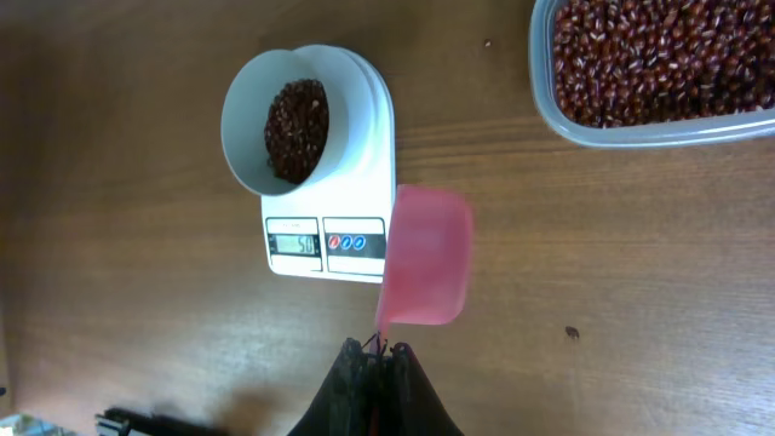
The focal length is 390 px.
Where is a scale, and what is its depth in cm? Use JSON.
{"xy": [327, 218], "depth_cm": 38.3}
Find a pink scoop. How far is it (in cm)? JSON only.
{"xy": [431, 222], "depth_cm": 11.9}
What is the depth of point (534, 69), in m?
0.242
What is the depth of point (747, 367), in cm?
25.9
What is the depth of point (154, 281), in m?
0.552
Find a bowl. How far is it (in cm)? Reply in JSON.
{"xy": [279, 67], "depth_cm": 34.0}
